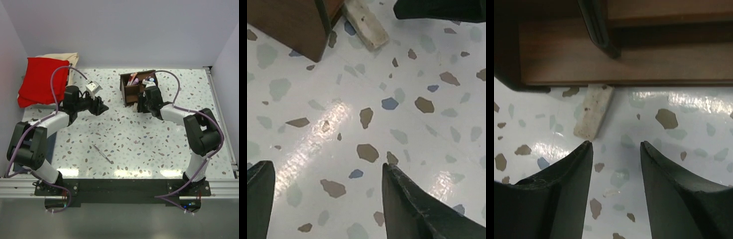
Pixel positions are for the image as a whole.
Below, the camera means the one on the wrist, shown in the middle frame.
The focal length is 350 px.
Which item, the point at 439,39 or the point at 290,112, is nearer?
the point at 290,112

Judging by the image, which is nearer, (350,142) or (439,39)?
(350,142)

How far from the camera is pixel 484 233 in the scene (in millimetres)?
80

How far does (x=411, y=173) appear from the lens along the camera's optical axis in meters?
0.29

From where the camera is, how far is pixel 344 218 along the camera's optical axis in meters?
0.26

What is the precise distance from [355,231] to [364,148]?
6.5 centimetres

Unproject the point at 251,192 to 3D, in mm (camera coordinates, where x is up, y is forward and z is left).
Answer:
(-24, 110, 37)

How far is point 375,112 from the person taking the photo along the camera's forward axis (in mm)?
298

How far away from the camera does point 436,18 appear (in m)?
0.28

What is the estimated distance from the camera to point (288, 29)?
10.78 inches

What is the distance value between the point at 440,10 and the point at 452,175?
0.446 feet

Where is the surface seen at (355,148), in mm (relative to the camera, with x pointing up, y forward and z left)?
(-23, 281, 9)

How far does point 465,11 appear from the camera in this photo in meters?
0.26

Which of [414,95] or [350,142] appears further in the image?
[414,95]

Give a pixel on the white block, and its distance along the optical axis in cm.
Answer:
(366, 20), 31.9 cm

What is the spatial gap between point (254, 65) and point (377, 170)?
13.4 centimetres

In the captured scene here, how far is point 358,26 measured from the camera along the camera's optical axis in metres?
0.32

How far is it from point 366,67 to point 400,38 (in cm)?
5.0
